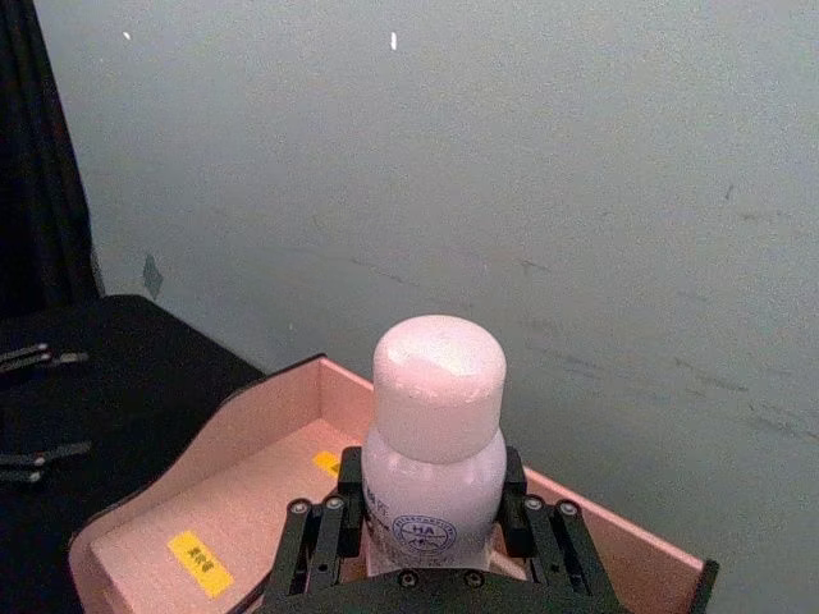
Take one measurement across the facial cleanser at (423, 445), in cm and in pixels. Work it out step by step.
True span ≈ 3.9 cm
Opposite edges: (362, 445), (504, 445)
Span in pixels = 504 - 362 = 142 px
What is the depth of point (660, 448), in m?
0.326
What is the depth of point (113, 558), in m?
0.276
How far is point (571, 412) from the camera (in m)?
0.362
